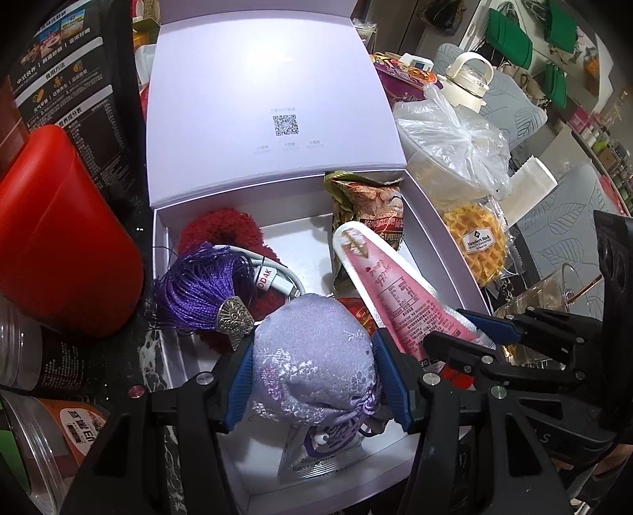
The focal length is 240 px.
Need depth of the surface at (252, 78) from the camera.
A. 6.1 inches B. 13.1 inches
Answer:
A
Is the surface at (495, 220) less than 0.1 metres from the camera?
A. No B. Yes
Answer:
A
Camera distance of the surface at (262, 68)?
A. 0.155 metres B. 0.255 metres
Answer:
A
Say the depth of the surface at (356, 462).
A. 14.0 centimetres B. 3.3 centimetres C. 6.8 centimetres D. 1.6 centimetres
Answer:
A
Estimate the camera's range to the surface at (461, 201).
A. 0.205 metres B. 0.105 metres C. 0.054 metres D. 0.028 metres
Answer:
A
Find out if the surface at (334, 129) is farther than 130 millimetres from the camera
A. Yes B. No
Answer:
A
